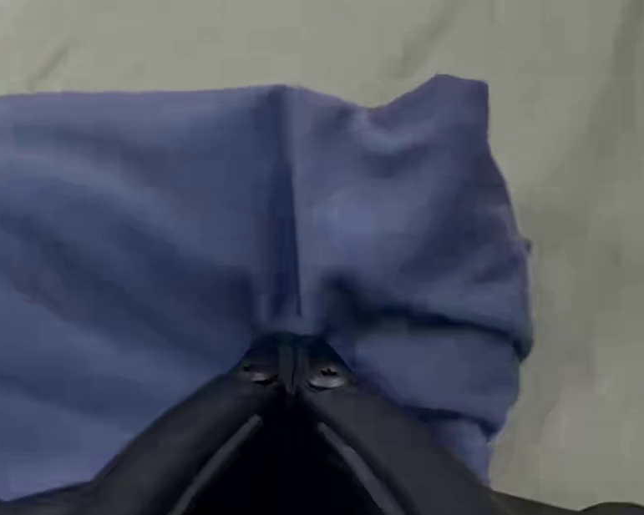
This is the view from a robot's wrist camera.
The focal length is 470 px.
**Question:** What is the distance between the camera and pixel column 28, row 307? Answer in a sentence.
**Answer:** From where the picture was taken, pixel column 28, row 307 is about 11 cm away.

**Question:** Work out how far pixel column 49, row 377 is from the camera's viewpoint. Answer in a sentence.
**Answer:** The camera's distance to pixel column 49, row 377 comes out to 11 cm.

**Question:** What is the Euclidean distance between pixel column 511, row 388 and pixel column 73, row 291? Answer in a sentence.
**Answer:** Pixel column 511, row 388 and pixel column 73, row 291 sit about 11 cm from each other.

